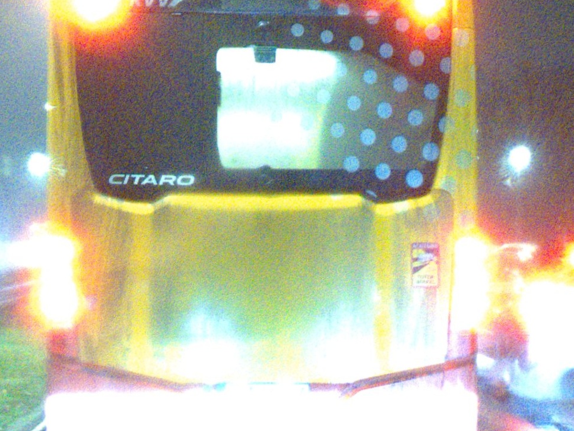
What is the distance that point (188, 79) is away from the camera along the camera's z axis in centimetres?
536

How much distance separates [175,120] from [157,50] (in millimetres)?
390

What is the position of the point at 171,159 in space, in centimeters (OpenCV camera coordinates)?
(-64, -30, 537)

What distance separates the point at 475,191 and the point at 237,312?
1501mm

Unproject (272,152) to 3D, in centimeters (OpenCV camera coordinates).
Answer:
(-8, -33, 535)

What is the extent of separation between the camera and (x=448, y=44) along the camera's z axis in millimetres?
5441

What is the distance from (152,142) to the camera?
538cm

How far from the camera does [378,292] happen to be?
5343 mm

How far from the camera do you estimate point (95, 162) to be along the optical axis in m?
5.42

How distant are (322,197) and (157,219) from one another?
3.04 feet

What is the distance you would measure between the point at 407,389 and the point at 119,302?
168 centimetres

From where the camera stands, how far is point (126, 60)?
540cm

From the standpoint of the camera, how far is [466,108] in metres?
5.43

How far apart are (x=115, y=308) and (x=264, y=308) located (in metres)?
0.83

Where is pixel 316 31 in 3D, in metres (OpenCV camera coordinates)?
(0.17, -0.98, 5.40)

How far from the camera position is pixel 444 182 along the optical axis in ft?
17.7

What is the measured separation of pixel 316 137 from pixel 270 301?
0.91m

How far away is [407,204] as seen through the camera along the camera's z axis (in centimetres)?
539
